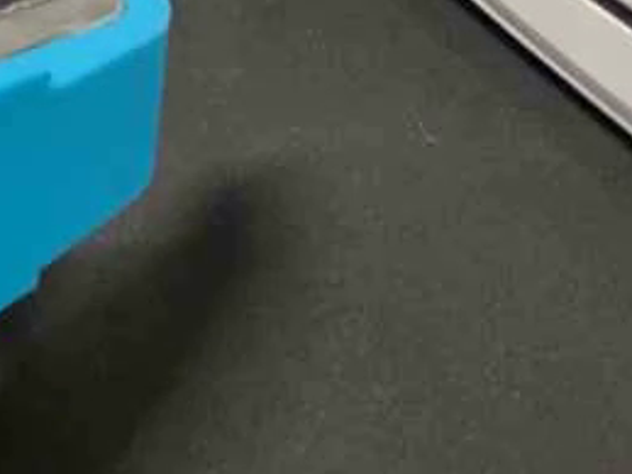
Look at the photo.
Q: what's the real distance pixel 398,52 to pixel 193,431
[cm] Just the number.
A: 11.8
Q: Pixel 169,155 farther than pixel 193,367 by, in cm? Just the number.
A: 3.3
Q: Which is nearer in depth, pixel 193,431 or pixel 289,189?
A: pixel 193,431
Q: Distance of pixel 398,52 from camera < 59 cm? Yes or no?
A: Yes
